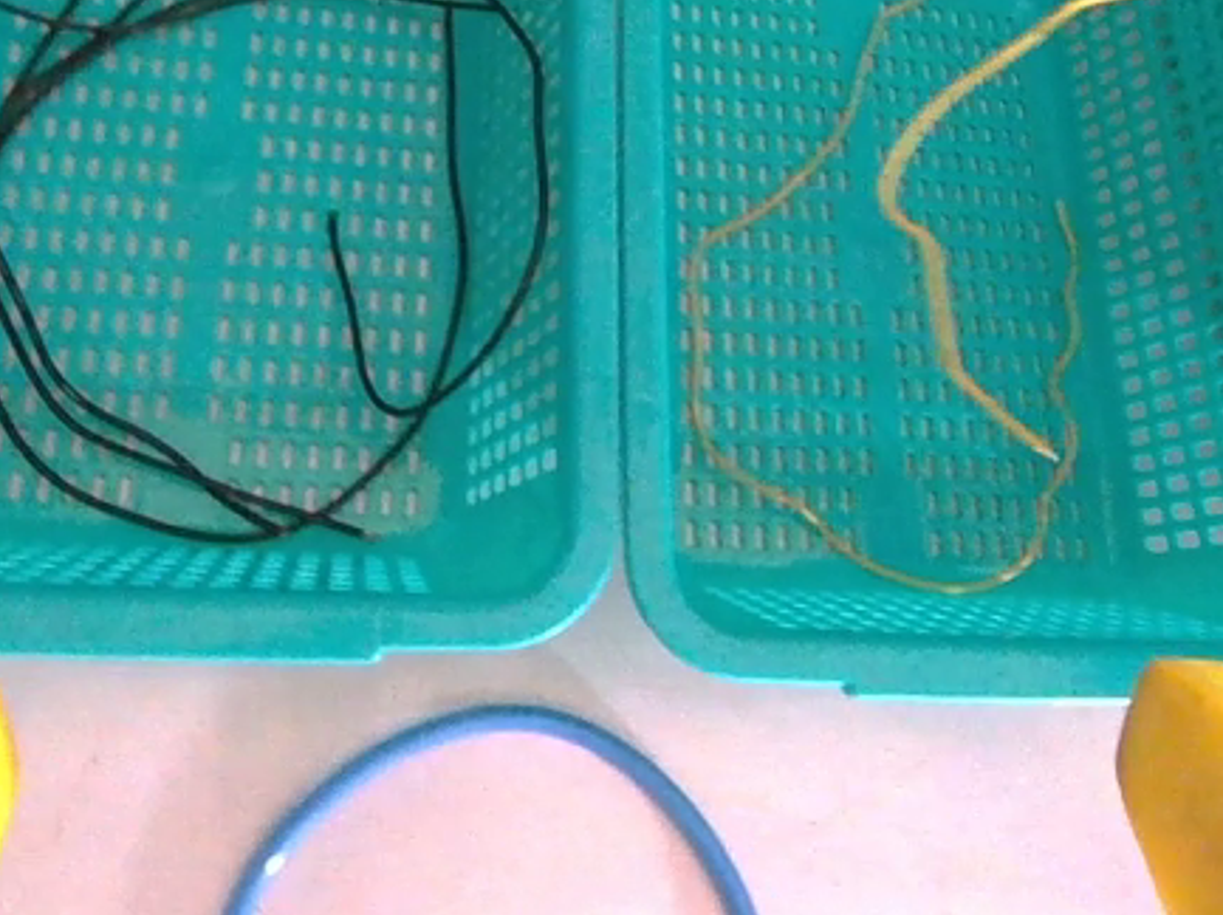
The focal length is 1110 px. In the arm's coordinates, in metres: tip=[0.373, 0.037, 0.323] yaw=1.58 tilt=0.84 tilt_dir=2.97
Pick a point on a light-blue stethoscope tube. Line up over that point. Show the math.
Light-blue stethoscope tube: at (498, 718)
Where the gripper would land: (396, 738)
Gap right in the picture ≈ 0.034 m
Gap up in the picture ≈ 0.006 m
Picture right, in the arm's axes = (cos(yaw), sin(yaw)) = (cos(1.58), sin(1.58)) = (-0.009, 1.000)
Picture up, in the arm's axes = (-sin(yaw), cos(yaw)) = (-1.000, -0.009)
Move = gap right × picture right + gap up × picture up = 0.034 × (-0.009, 1.000) + 0.006 × (-1.000, -0.009) = (-0.006, 0.034) m
Target = tip + move = (0.373, 0.037) + (-0.006, 0.034) = (0.367, 0.071) m
Length of the move = √((-0.006)² + 0.034²) = 0.035 m
Lined up to begin with (within 0.02 m)? 0.035 ≥ 0.02, so no
